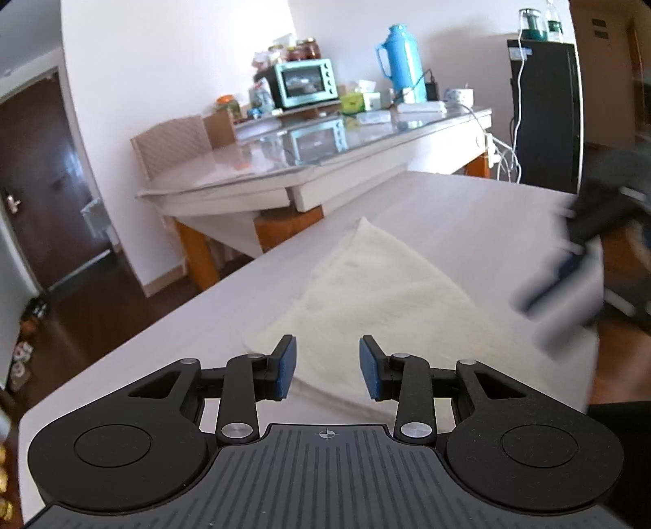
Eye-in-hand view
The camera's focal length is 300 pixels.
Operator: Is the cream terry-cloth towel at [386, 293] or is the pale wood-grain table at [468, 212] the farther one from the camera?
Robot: the pale wood-grain table
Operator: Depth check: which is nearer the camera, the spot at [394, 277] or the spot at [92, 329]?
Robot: the spot at [394, 277]
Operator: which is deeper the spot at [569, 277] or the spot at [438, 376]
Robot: the spot at [569, 277]
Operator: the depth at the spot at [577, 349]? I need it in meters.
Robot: approx. 0.166 m
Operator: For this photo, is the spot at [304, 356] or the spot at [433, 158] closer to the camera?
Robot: the spot at [304, 356]
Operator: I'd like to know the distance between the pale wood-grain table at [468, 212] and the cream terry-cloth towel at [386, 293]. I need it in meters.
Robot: approx. 0.212 m
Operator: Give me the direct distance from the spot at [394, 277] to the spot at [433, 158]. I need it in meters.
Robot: approx. 0.498 m
